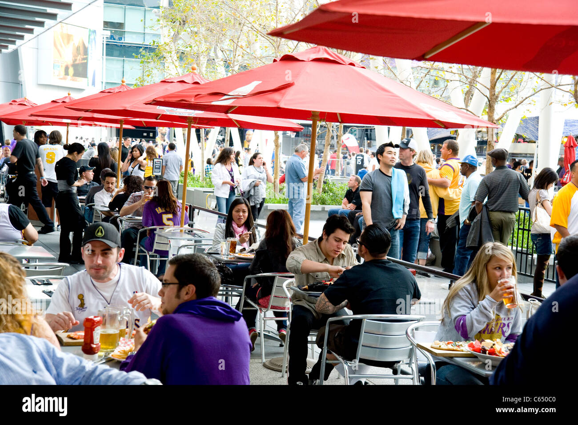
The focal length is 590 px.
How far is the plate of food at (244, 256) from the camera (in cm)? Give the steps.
Edges: (234, 255), (254, 256)
True span ≈ 22.9 cm
Span in pixels = √((254 − 234)² + (256 − 255)²) = 20 px
Distance from the camera = focal length × true span ÷ span in pixels = 590 × 22.9 ÷ 20 = 675.5 cm
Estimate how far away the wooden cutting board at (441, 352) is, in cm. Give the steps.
Edges: (416, 344), (474, 356)
True span ≈ 35.4 cm
Span in pixels = √((474 − 416)² + (356 − 344)²) = 59 px
Distance from the camera = focal length × true span ÷ span in pixels = 590 × 35.4 ÷ 59 = 354.0 cm
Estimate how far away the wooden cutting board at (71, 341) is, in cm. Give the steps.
Edges: (57, 333), (82, 344)
True span ≈ 15.2 cm
Span in pixels = √((82 − 57)² + (344 − 333)²) = 27 px
Distance from the camera = focal length × true span ÷ span in pixels = 590 × 15.2 ÷ 27 = 332.1 cm
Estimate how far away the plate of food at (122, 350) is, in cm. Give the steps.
Edges: (132, 338), (118, 360)
True span ≈ 13.5 cm
Span in pixels = √((132 − 118)² + (360 − 338)²) = 26 px
Distance from the camera = focal length × true span ÷ span in pixels = 590 × 13.5 ÷ 26 = 306.3 cm
